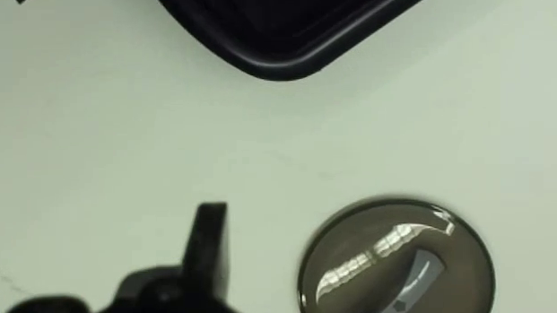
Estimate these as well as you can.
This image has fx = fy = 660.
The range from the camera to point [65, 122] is 37 cm.
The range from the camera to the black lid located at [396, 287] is 38 cm.
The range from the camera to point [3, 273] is 39 cm.
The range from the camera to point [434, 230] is 38 cm.
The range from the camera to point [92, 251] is 39 cm.
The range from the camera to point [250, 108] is 36 cm.
